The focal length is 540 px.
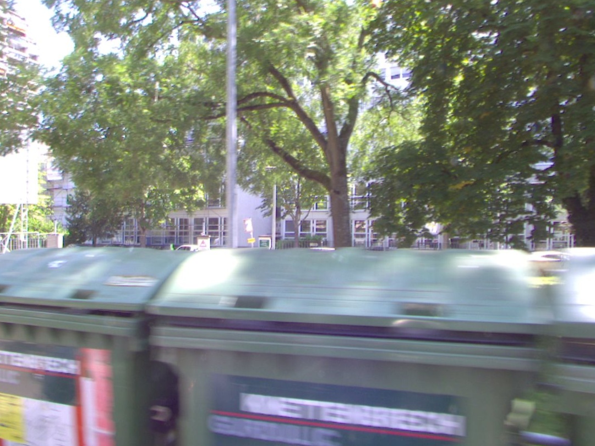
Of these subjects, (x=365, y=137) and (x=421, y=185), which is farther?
(x=365, y=137)

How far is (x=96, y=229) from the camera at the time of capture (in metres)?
49.7

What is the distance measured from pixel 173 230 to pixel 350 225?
46.2 meters

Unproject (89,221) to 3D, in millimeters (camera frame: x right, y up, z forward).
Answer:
(-19528, 96, 49240)

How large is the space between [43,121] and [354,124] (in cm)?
709

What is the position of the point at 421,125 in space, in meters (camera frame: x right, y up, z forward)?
(4.06, 3.09, 18.33)

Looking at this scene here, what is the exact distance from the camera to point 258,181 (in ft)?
71.3

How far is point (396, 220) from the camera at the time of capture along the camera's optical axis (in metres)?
17.3

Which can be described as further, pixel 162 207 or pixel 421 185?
pixel 162 207

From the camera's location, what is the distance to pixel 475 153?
1972 centimetres

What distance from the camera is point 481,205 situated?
15.1 meters

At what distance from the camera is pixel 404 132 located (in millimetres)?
20872

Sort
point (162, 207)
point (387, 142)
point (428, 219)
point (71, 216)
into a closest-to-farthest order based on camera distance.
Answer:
point (428, 219)
point (387, 142)
point (162, 207)
point (71, 216)

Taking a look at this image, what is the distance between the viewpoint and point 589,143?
1548cm

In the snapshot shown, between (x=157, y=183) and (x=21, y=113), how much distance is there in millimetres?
10114

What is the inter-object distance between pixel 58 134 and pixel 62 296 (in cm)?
926

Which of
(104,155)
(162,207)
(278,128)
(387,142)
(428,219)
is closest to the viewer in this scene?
(104,155)

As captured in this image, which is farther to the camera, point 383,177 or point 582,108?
point 383,177

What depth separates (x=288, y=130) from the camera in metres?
15.1

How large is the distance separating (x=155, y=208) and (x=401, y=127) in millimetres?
30679

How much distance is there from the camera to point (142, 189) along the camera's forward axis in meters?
17.0

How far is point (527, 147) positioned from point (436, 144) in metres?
2.65

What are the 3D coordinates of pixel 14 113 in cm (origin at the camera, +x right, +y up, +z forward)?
(-480, 180, 886)
